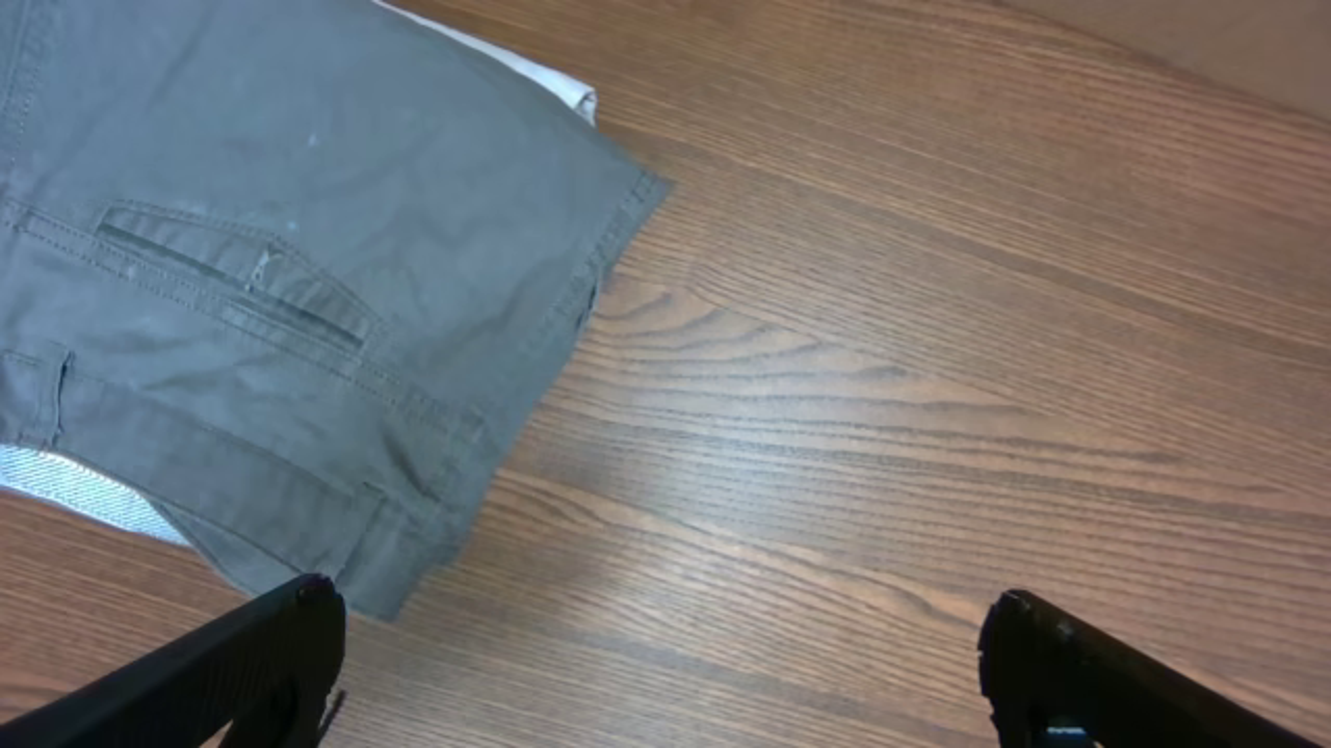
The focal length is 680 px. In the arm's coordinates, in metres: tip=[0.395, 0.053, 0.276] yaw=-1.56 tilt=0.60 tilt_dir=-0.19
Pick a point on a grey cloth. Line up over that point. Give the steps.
Grey cloth: at (321, 219)
Where the gripper would land: (597, 501)
Error right in the picture ≈ -0.132 m
Error up in the picture ≈ 0.132 m
Picture right, in the arm's axes = (cos(yaw), sin(yaw)) = (cos(-1.56), sin(-1.56)) = (0.011, -1.000)
Picture up, in the arm's axes = (-sin(yaw), cos(yaw)) = (1.000, 0.011)
Move = error right × picture right + error up × picture up = -0.132 × (0.011, -1.000) + 0.132 × (1.000, 0.011) = (0.131, 0.133) m
Target = tip + move = (0.395, 0.053) + (0.131, 0.133) = (0.526, 0.186) m
Length of the move = √(0.131² + 0.133²) = 0.187 m
Lined up to begin with (within 0.02 m)? 0.187 ≥ 0.02, so no
